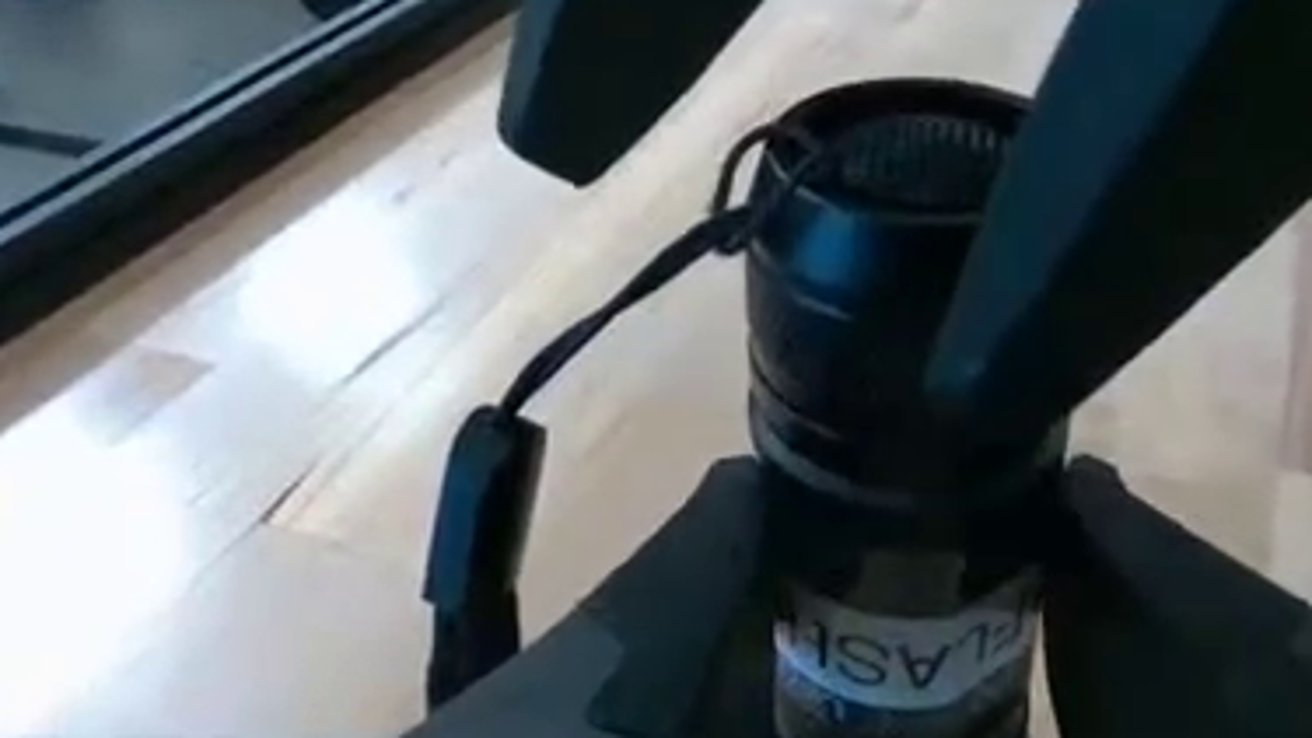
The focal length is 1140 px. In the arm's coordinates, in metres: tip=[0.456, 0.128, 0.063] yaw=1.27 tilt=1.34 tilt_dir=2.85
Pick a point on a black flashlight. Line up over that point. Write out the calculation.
Black flashlight: pixel (897, 375)
Where the gripper would land: (910, 511)
Error right in the image ~ -0.002 m
Error up in the image ~ -0.011 m, after correcting for the viewing angle (in raw pixels, the point is above the landing spot)
Image right, in the arm's axes = (cos(yaw), sin(yaw)) = (cos(1.27), sin(1.27)) = (0.296, 0.955)
Image up, in the arm's axes = (-sin(yaw), cos(yaw)) = (-0.955, 0.296)
Move = error right * image right + error up * image up = -0.002 * (0.296, 0.955) + (-0.011) * (-0.955, 0.296) = (0.010, -0.005) m
New position = tip + move = (0.456, 0.128) + (0.010, -0.005) = (0.466, 0.123) m
Length of the move = sqrt(0.010**2 + (-0.005)**2) = 0.011 m
Lined up already (within 0.02 m)? 0.011 < 0.02, so yes
